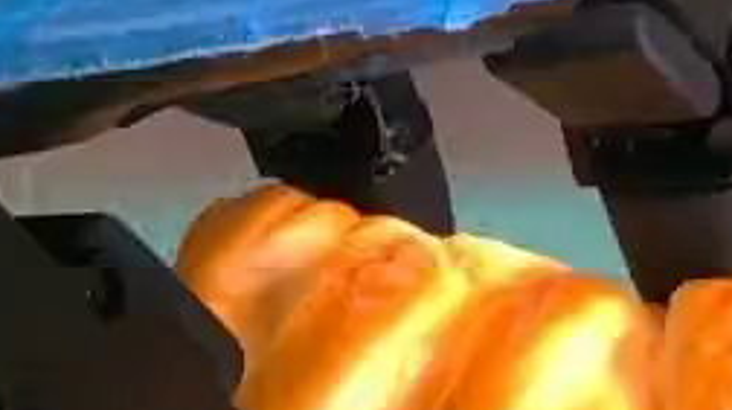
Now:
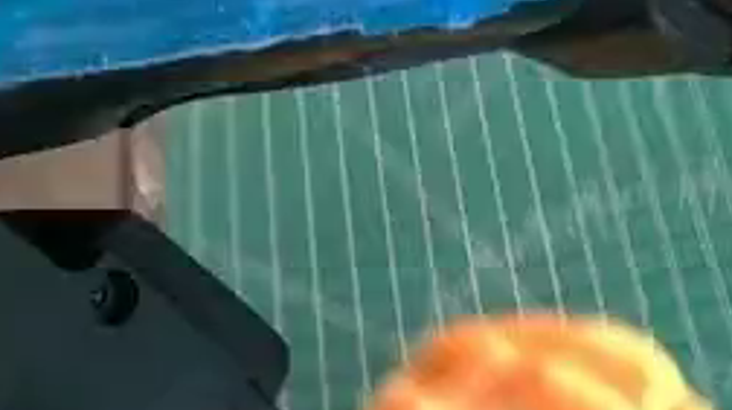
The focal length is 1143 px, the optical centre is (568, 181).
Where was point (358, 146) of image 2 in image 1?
out of view
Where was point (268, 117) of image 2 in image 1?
out of view
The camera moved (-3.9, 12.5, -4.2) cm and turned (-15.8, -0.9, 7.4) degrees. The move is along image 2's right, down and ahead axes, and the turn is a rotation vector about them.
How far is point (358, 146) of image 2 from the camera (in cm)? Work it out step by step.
Match in image 1: out of view, so can't triangulate
Depth ≈ 29.9 cm
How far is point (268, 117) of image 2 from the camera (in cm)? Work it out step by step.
Match in image 1: out of view, so can't triangulate
Depth ≈ 30.5 cm
